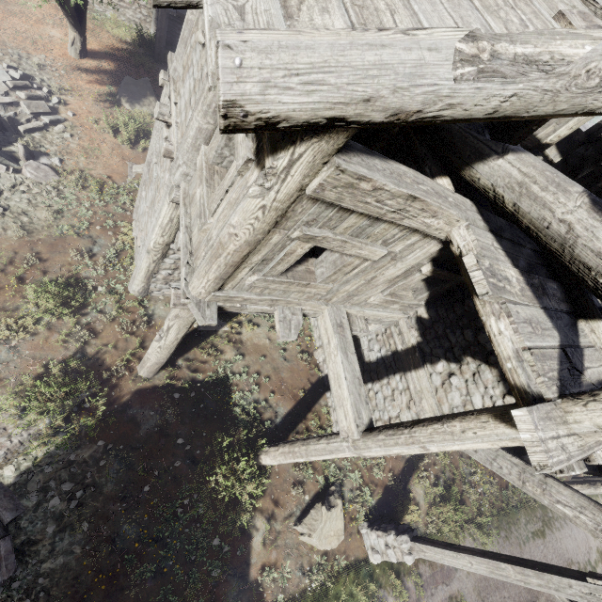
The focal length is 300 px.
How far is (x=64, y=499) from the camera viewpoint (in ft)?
19.4

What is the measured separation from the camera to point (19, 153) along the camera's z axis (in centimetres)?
877

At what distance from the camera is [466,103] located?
2080 millimetres

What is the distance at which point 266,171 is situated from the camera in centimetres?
263

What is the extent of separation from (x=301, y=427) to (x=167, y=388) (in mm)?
3645

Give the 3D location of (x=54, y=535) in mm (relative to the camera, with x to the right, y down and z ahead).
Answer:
(-4630, 4401, 5645)

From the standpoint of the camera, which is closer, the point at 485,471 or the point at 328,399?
the point at 328,399

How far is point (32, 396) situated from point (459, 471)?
1197cm

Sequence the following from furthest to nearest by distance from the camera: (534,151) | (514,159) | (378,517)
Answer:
(534,151)
(378,517)
(514,159)

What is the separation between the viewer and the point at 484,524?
9297mm

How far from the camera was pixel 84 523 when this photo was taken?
5.86m

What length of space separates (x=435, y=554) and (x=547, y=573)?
7.07 feet

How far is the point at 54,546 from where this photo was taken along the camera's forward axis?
18.3 feet

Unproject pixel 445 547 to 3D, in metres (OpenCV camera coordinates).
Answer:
(2.98, 5.10, 6.22)

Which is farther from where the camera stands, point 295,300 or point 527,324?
point 295,300

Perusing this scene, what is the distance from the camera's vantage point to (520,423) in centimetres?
253

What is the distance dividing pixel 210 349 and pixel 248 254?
212 inches

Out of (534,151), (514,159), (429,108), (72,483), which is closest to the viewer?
(429,108)

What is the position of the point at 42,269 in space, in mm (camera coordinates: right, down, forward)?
(-6682, -815, 7789)

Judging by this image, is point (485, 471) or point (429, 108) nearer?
point (429, 108)

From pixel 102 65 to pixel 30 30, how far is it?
8.80 ft

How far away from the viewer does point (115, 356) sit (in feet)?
24.2

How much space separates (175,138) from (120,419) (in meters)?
6.02
